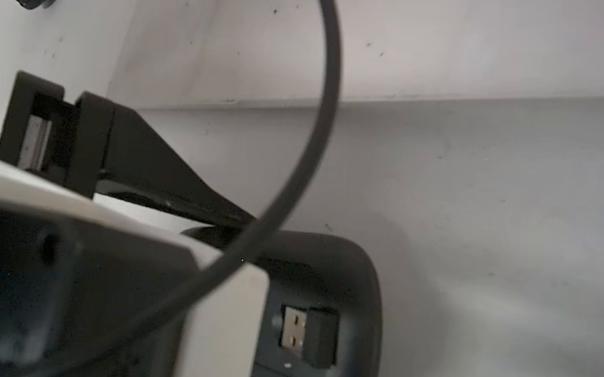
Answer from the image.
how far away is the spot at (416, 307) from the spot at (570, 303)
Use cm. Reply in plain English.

Best guess: 3.9 centimeters.

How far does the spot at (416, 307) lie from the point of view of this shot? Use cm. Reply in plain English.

I'd estimate 15.2 centimeters.

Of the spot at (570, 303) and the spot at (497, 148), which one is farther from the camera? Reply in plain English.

the spot at (497, 148)

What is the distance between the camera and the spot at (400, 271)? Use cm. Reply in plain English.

Close to 15.8 centimeters.

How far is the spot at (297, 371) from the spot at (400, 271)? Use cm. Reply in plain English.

About 4.6 centimeters.

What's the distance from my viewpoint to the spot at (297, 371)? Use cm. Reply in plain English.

It's roughly 14.1 centimeters from the lens.

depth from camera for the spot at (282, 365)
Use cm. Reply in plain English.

The spot at (282, 365) sits about 14.5 centimeters away.

